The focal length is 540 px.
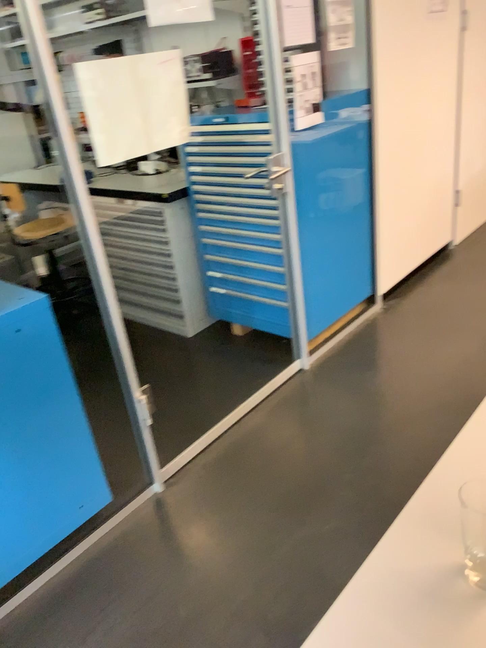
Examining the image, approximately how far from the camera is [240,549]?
1830 millimetres

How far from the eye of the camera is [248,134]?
102 inches

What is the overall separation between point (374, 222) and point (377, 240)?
112 mm

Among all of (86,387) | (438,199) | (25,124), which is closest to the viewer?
(86,387)

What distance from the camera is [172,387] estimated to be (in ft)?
9.28

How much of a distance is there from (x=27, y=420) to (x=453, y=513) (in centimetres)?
129

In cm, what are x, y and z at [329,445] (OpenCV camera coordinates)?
(37, 54, 225)

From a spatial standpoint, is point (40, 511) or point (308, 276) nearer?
point (40, 511)

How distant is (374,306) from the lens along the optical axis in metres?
3.31

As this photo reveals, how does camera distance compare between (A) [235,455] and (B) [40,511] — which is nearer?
(B) [40,511]

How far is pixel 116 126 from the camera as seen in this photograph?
5.56ft

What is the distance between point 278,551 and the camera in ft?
5.91

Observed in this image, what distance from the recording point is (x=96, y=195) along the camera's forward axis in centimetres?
334

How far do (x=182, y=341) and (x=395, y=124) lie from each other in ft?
5.74

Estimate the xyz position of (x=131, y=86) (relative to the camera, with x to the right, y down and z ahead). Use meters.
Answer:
(-0.35, -0.74, 1.71)

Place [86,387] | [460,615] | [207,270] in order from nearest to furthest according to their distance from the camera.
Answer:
[460,615] < [86,387] < [207,270]

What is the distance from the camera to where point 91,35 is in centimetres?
386

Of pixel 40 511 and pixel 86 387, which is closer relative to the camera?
pixel 40 511

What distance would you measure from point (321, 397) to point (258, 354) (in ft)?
1.85

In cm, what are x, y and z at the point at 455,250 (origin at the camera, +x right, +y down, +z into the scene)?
(157, -49, 395)

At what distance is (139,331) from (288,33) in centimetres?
200

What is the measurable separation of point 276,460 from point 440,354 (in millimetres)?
1098

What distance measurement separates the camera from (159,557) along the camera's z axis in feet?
6.06
